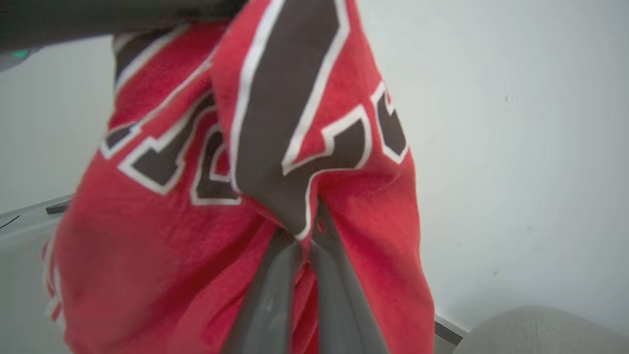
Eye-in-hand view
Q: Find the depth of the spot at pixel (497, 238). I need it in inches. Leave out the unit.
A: 19.1
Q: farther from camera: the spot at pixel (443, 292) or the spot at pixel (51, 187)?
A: spot at pixel (51, 187)
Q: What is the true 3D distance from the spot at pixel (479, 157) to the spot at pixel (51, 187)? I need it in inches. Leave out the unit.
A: 48.0
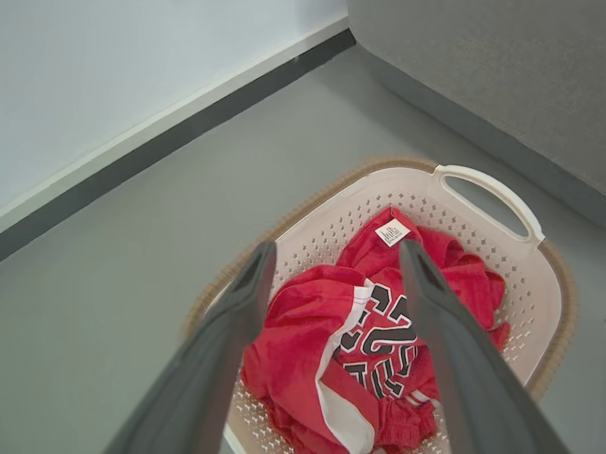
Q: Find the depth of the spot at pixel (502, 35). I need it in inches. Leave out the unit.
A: 11.4
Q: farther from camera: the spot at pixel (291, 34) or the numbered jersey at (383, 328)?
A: spot at pixel (291, 34)
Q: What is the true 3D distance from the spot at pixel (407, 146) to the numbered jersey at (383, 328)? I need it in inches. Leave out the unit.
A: 12.8
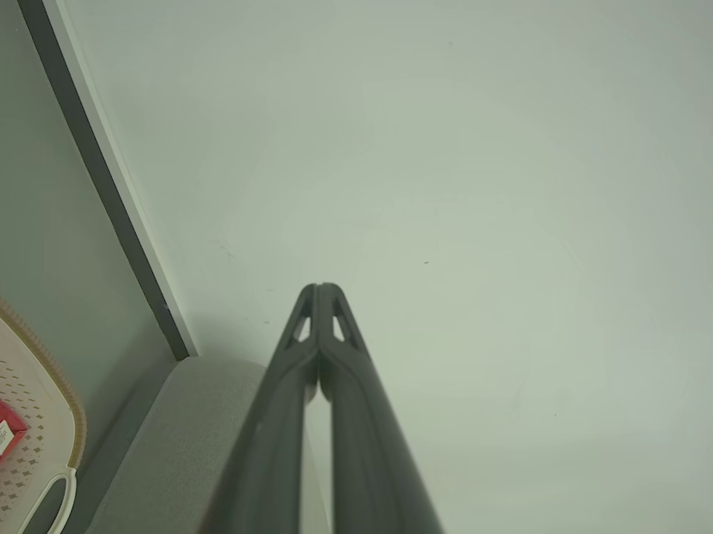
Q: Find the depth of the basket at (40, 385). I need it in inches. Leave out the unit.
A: 13.4
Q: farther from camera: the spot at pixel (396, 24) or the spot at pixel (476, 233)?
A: spot at pixel (476, 233)
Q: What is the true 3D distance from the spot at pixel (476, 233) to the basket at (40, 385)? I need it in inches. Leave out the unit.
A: 26.7
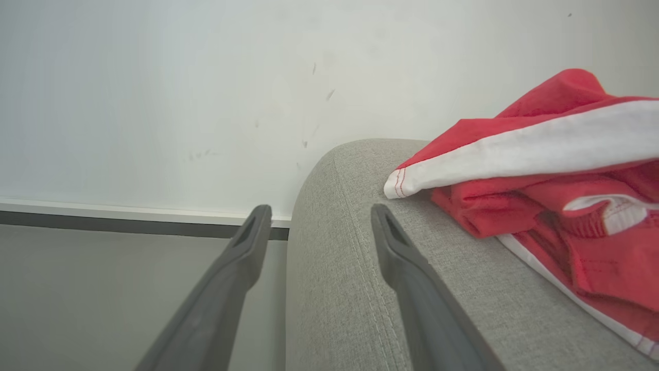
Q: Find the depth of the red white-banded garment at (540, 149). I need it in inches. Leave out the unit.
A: 5.0
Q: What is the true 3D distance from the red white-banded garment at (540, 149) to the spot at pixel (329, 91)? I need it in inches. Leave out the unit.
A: 13.8
